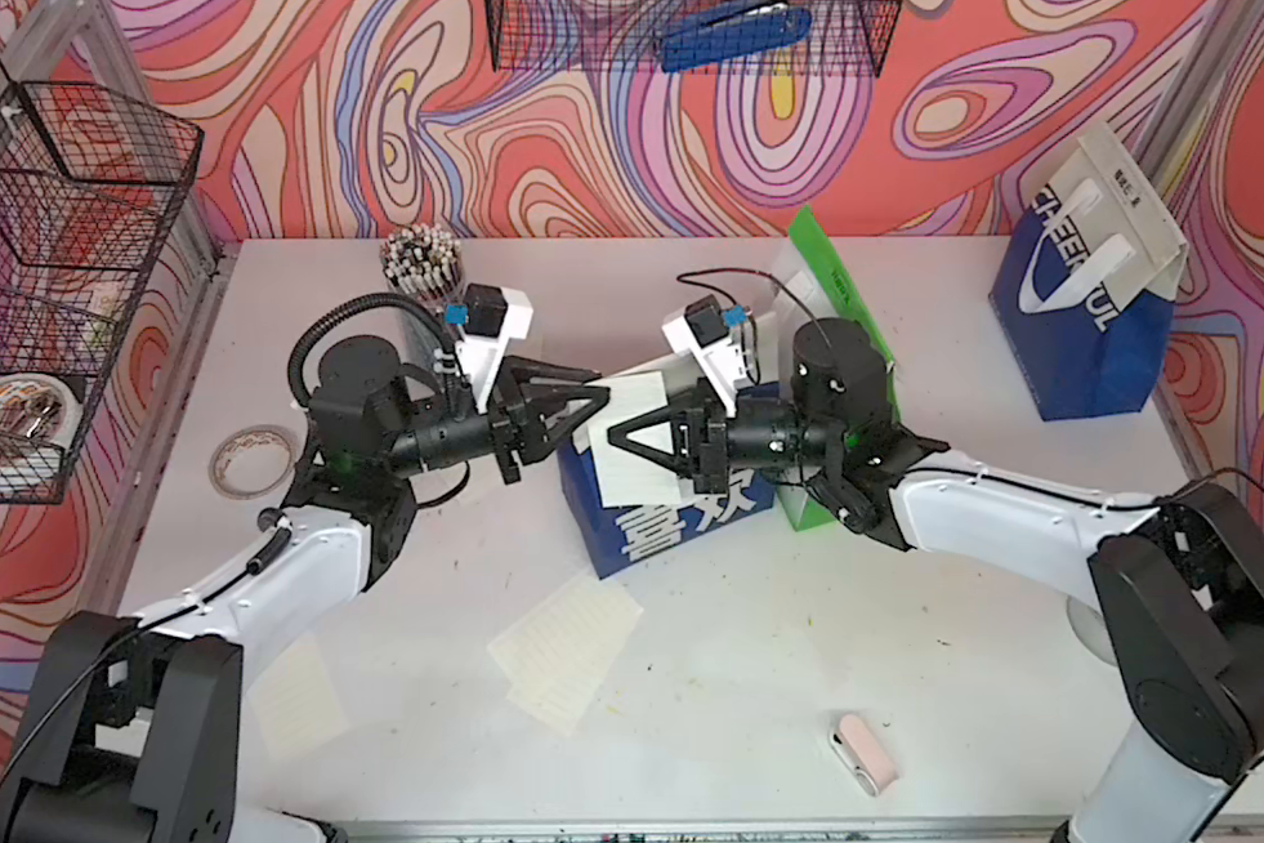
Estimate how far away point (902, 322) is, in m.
1.15
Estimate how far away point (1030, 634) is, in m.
0.90
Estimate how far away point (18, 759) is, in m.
0.44
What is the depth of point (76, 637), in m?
0.46
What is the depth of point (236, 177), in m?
1.18
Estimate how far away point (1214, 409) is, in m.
1.05
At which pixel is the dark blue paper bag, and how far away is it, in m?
(1072, 338), 0.958 m
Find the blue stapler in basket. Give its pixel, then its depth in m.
(762, 18), 0.905 m
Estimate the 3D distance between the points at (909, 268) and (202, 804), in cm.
102.8
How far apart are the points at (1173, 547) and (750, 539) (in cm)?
45.5
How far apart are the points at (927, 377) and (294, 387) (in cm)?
73.4
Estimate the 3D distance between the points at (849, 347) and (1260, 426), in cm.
57.9
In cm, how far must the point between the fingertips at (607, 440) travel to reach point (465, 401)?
13.2
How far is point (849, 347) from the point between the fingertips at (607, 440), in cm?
21.8
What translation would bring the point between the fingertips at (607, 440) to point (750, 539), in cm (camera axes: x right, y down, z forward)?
14.1, 11.5, 14.7
